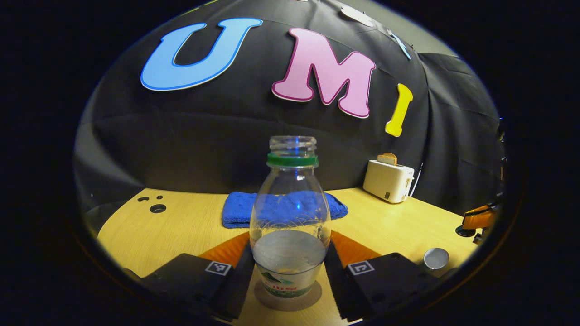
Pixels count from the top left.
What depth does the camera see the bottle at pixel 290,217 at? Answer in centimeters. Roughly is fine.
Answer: 8
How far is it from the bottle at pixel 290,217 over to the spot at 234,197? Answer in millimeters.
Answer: 328
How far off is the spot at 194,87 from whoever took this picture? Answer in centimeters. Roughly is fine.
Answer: 26
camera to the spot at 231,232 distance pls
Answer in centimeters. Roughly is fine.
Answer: 26
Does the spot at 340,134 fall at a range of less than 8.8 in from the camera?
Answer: no
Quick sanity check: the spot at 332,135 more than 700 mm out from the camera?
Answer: no
